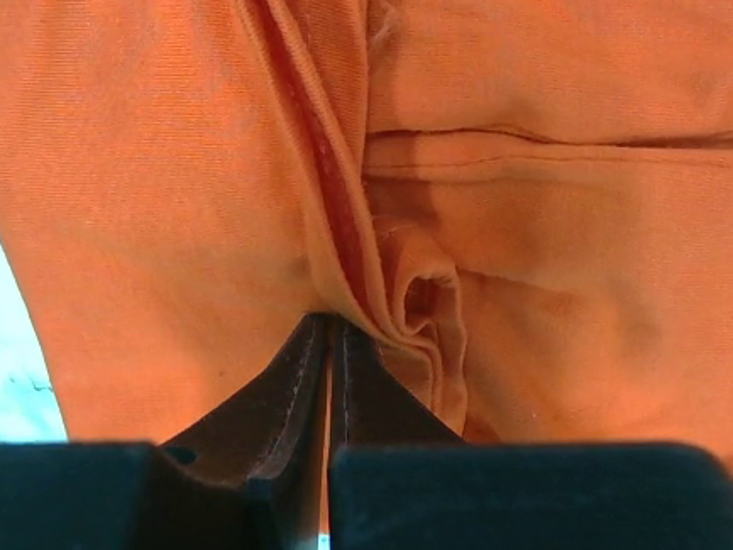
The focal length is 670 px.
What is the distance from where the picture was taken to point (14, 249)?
14.9cm

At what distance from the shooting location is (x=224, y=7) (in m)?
0.12

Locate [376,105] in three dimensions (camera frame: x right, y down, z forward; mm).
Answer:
(2, -34, 130)

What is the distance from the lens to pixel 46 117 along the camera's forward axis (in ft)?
0.44

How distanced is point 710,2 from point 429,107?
53mm

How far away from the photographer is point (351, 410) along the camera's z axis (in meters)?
0.09

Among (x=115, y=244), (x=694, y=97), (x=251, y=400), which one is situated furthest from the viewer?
(x=115, y=244)

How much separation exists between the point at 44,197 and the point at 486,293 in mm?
98

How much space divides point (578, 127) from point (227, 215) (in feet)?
0.23

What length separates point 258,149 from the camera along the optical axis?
0.13 m

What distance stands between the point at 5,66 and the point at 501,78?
0.330ft

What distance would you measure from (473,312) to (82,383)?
0.10m

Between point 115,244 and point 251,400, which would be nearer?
point 251,400

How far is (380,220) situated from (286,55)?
38 mm

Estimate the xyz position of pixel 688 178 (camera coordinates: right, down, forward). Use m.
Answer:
(0.062, -0.019, 0.128)

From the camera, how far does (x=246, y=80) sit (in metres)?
0.13

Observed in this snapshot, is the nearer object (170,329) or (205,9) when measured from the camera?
(205,9)

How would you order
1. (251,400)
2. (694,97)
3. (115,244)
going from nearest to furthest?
1. (251,400)
2. (694,97)
3. (115,244)

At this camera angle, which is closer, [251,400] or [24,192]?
[251,400]

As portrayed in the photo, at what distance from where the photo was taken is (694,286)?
0.14 meters

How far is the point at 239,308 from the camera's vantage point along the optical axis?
0.486ft

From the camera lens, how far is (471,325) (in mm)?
149

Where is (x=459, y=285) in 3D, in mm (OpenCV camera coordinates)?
(20, 2, 146)
